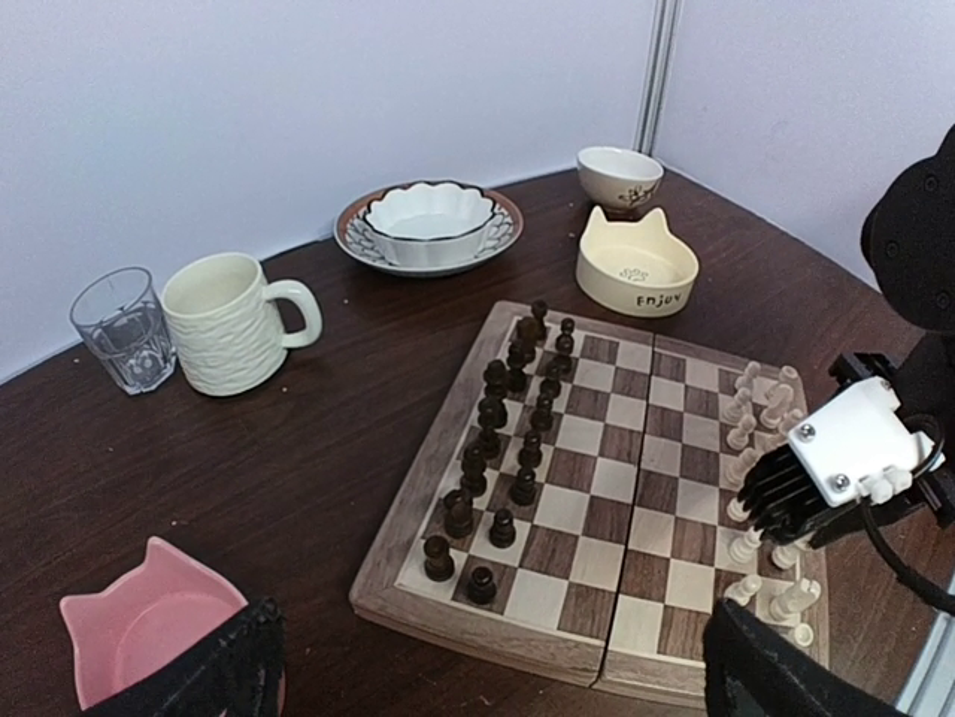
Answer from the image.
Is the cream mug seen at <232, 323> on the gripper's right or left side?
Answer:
left
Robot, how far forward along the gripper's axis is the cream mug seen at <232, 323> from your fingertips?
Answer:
26.8 cm
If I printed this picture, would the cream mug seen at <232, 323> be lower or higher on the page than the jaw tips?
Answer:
higher
